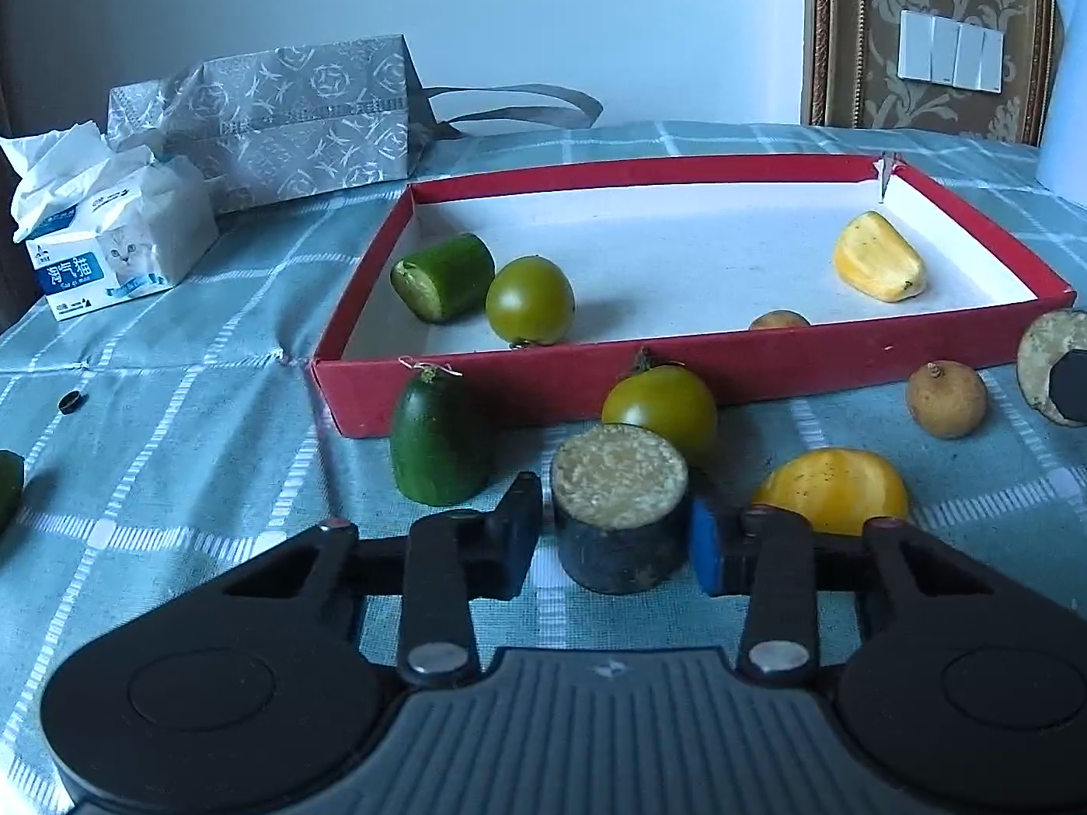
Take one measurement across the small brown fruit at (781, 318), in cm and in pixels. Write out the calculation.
Physical span ~ 1.9 cm
Endpoints: (752, 320), (804, 318)
Span in pixels = sqrt((804 - 752)**2 + (320 - 318)**2) = 52 px
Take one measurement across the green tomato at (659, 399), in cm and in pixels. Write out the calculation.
Physical span ~ 3.2 cm
Endpoints: (617, 381), (716, 425)
Span in pixels = sqrt((716 - 617)**2 + (425 - 381)**2) = 108 px
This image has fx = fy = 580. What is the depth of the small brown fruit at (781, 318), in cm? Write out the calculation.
Distance = focal length * physical span / span in pixels = 580 * 1.9 / 52 = 21.2 cm
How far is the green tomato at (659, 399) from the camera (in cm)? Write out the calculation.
Distance = focal length * physical span / span in pixels = 580 * 3.2 / 108 = 17.2 cm
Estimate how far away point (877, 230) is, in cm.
26.5
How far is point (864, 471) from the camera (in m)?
0.147
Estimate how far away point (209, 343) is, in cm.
25.2
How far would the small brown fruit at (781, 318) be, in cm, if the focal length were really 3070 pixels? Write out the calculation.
Distance = focal length * physical span / span in pixels = 3070 * 1.9 / 52 = 112.2 cm
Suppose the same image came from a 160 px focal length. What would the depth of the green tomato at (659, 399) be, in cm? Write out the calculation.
Distance = focal length * physical span / span in pixels = 160 * 3.2 / 108 = 4.7 cm
